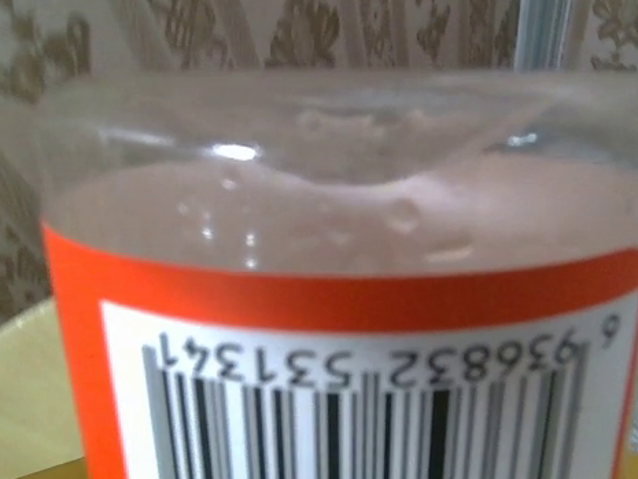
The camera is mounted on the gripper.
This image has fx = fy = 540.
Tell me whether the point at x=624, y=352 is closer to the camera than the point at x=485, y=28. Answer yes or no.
Yes.
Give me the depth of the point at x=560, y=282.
~4.5 centimetres.
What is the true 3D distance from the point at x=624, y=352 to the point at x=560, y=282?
~1.2 centimetres.
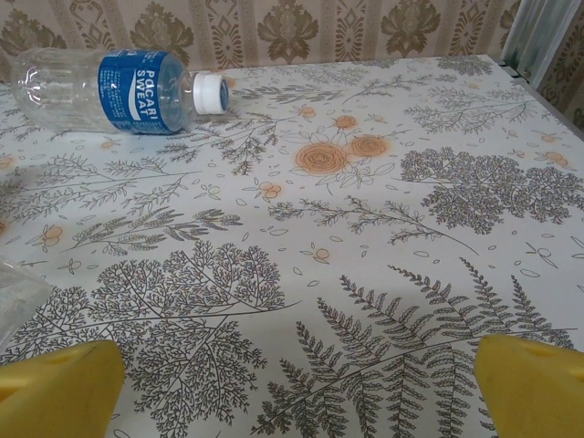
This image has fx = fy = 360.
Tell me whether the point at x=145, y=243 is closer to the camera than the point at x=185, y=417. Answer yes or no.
No.
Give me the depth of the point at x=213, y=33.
~39.8 centimetres.
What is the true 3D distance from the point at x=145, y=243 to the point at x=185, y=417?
~10.9 centimetres.
